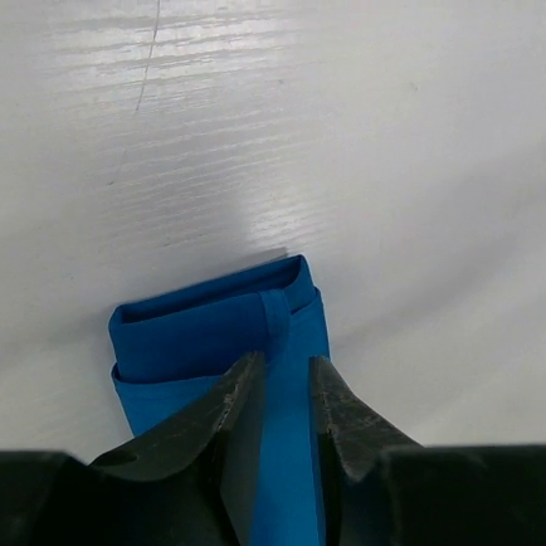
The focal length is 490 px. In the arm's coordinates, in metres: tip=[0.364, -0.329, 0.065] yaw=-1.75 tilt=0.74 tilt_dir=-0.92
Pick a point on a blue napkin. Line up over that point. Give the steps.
Blue napkin: pixel (176, 340)
Going straight down, the gripper lands at: (245, 331)
Error right in the image ≈ -0.023 m
Error up in the image ≈ 0.001 m
Image right, in the arm's axes = (cos(yaw), sin(yaw)) = (cos(-1.75), sin(-1.75)) = (-0.178, -0.984)
Image up, in the arm's axes = (-sin(yaw), cos(yaw)) = (0.984, -0.178)
Move = error right × image right + error up × image up = -0.023 × (-0.178, -0.984) + 0.001 × (0.984, -0.178) = (0.005, 0.022) m
Goal = tip + move = (0.364, -0.329) + (0.005, 0.022) = (0.369, -0.307) m
Length of the move = √(0.005² + 0.022²) = 0.023 m
Lined up already (within 0.02 m)? 0.023 ≥ 0.02, so no
